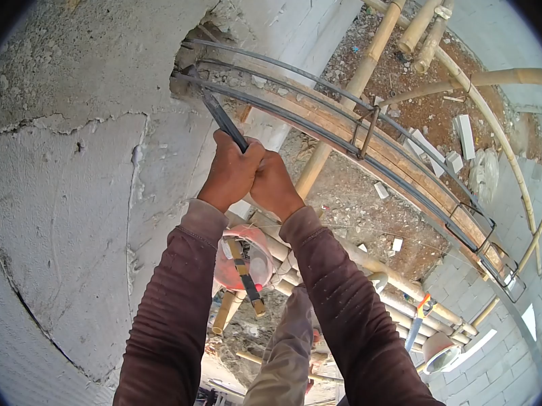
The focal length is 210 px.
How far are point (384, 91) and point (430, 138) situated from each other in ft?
2.892

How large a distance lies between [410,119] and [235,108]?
2720 mm

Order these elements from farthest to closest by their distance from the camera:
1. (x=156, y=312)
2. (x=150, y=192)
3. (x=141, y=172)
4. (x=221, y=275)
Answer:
(x=221, y=275) → (x=150, y=192) → (x=141, y=172) → (x=156, y=312)

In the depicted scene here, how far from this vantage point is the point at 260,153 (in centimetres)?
29.4

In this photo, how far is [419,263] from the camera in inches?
105.06

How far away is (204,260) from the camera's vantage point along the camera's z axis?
247mm

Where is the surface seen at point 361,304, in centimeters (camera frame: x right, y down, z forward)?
(12.0, 13.1, 23.2)

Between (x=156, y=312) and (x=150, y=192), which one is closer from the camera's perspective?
(x=156, y=312)

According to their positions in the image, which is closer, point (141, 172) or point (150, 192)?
point (141, 172)

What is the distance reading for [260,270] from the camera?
0.656 meters

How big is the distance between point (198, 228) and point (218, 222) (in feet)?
0.097

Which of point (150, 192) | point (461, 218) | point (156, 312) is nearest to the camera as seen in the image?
point (156, 312)

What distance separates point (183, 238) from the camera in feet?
0.782

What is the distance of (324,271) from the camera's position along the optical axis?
0.260 meters

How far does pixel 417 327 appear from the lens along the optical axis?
812 millimetres

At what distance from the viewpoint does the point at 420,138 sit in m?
1.699

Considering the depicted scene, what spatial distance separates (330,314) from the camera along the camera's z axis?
0.810ft

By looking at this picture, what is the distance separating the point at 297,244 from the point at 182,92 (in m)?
0.319

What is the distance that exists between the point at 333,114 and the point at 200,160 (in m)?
0.288

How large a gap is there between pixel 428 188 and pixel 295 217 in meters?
0.290

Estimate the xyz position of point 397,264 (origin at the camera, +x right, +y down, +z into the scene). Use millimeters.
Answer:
(2047, 958, 2795)

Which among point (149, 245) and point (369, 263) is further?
point (369, 263)

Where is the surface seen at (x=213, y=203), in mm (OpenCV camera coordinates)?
(-72, 1, 258)
